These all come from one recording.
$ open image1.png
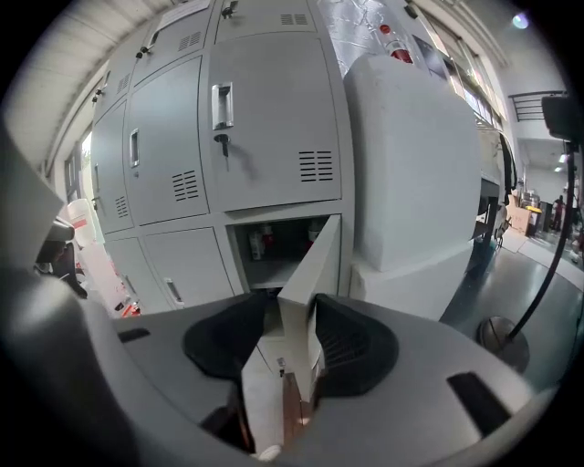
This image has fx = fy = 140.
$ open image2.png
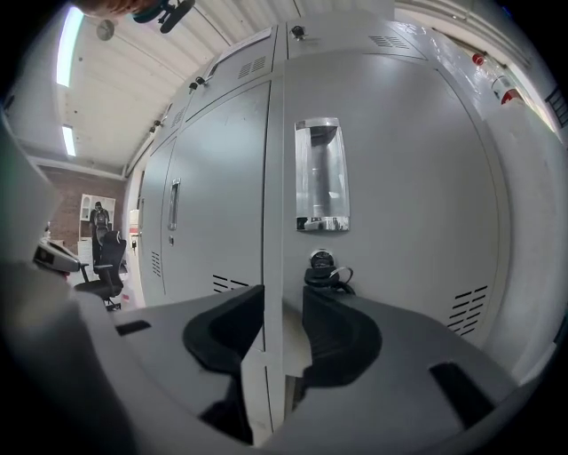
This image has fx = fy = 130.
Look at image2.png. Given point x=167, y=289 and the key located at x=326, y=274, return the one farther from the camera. As for point x=167, y=289 and the key located at x=326, y=274, the farther away is point x=167, y=289.
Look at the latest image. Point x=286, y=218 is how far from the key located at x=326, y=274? Straight-line distance, the key located at x=326, y=274 to point x=286, y=218: 6.7 cm.
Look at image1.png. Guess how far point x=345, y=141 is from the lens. Point x=345, y=141 is at a depth of 24.5 cm.
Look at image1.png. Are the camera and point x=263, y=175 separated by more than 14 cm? Yes
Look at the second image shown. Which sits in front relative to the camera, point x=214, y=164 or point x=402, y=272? The nearer to the camera, of point x=214, y=164 and point x=402, y=272, is point x=402, y=272.
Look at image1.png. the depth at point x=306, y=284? The estimated depth of point x=306, y=284 from the camera is 9.8 cm.
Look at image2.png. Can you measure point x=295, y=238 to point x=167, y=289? The distance of point x=295, y=238 from point x=167, y=289 is about 34.1 cm.
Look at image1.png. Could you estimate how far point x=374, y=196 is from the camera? The distance from the camera to point x=374, y=196 is 26.6 cm.
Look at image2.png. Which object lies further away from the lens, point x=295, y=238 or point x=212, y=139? Of point x=295, y=238 and point x=212, y=139, the camera is farther from point x=212, y=139.
